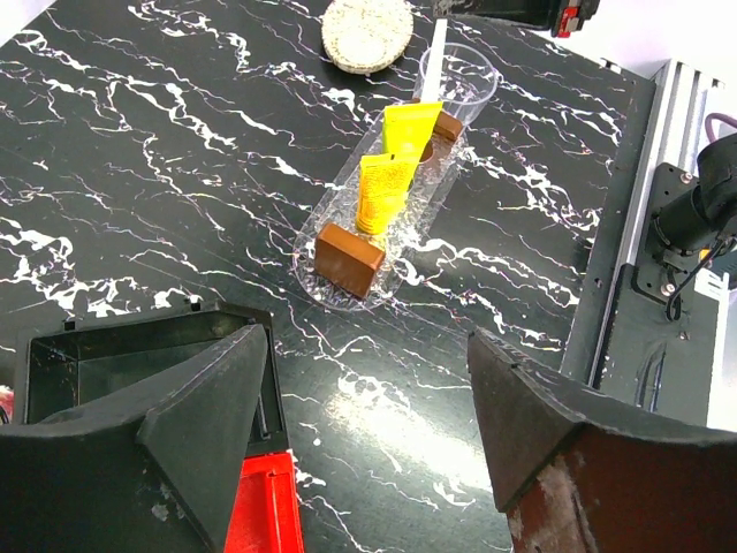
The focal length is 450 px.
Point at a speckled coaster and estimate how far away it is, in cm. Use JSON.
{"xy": [366, 29], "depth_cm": 58.7}
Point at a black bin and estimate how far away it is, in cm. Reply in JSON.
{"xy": [104, 351], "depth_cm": 38.2}
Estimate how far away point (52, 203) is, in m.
0.44
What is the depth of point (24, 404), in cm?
30.3
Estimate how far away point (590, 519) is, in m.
0.07
